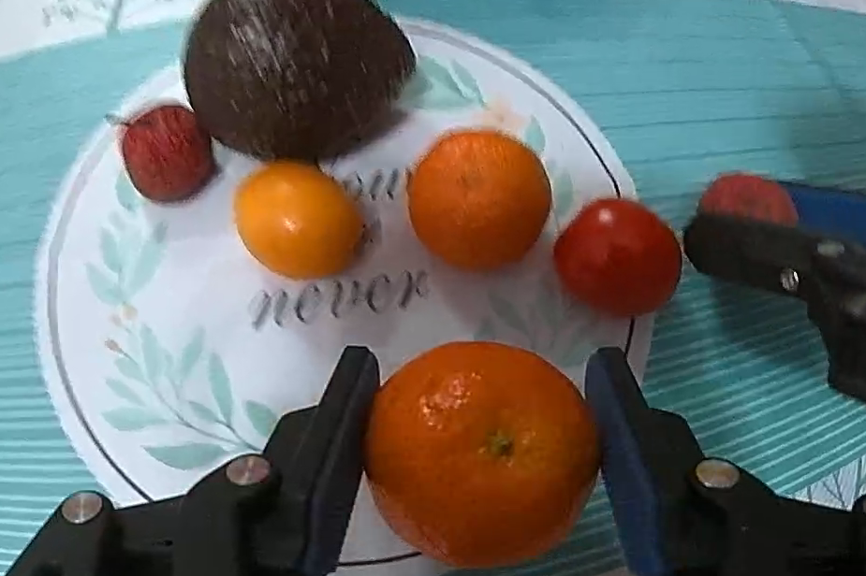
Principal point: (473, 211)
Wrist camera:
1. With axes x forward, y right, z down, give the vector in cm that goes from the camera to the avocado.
[14.8, -4.9, -4.2]
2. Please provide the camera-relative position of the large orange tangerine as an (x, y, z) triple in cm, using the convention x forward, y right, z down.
[9.2, 0.2, 3.9]
